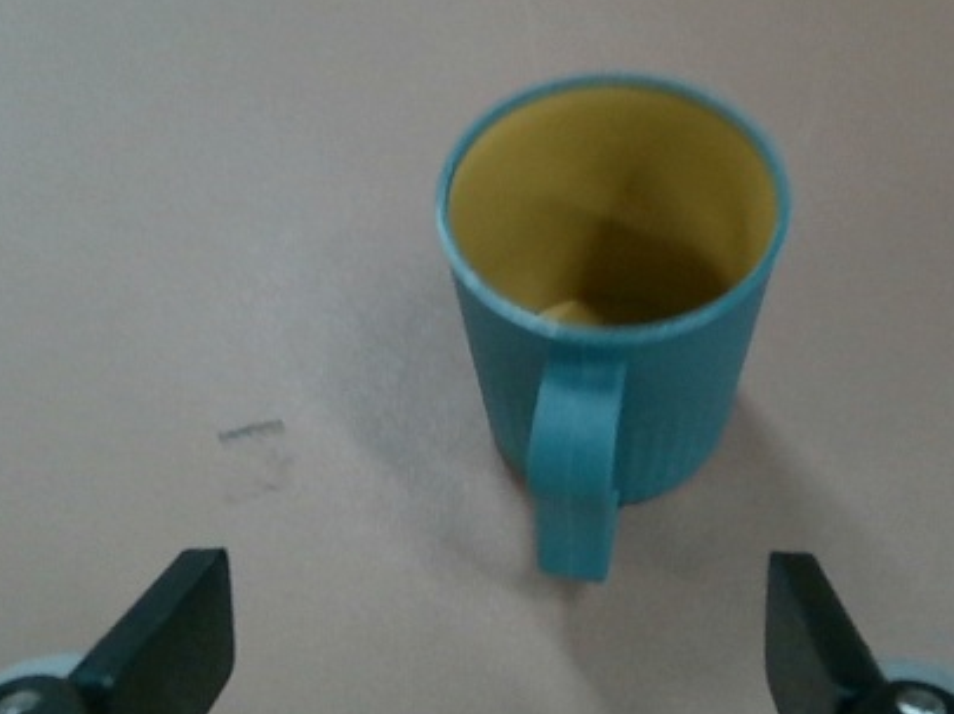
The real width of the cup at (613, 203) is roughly 3 inches.
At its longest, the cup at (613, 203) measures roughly 5 inches.
